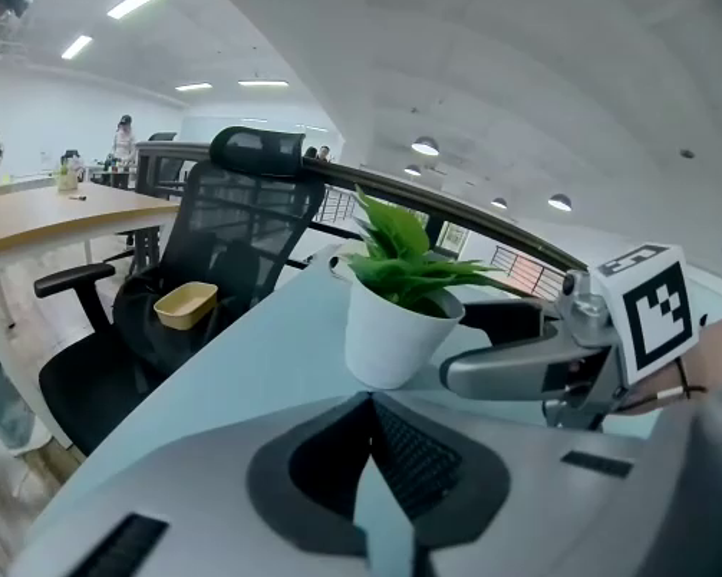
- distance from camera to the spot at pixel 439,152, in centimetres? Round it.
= 552
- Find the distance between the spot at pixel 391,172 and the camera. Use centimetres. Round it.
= 648
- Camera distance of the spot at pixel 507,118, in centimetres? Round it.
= 298
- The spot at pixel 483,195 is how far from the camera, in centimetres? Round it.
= 615
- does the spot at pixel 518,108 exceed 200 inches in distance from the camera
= No.
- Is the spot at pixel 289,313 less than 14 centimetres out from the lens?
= No.
